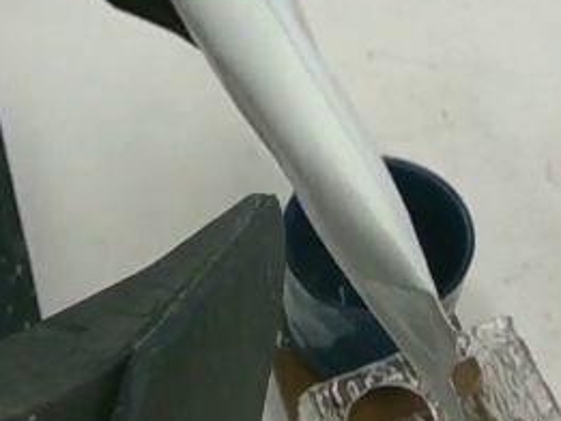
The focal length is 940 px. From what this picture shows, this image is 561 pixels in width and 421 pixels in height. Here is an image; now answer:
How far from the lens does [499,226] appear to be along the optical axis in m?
0.571

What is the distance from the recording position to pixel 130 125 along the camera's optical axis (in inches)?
24.19

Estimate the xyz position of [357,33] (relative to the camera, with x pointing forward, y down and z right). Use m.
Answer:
(0.666, -0.128, 0.057)

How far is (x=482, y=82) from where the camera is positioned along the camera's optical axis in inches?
25.30

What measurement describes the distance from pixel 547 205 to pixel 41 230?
0.993 ft

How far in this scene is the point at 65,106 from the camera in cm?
62.2

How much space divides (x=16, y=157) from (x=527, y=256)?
315mm

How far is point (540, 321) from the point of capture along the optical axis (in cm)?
53.4

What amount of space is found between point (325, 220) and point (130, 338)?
11.3 cm

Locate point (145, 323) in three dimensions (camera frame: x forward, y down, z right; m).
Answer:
(0.098, 0.011, -0.013)

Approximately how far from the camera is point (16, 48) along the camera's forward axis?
2.137 ft

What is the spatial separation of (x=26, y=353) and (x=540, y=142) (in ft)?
1.827

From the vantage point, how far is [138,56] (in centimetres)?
64.8

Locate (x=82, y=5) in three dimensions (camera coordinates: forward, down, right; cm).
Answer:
(67.6, -14.5, -13.5)

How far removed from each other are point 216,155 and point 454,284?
0.222m

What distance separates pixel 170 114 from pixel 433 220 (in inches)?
8.83

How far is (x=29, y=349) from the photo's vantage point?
9.4cm

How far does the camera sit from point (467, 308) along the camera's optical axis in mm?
540
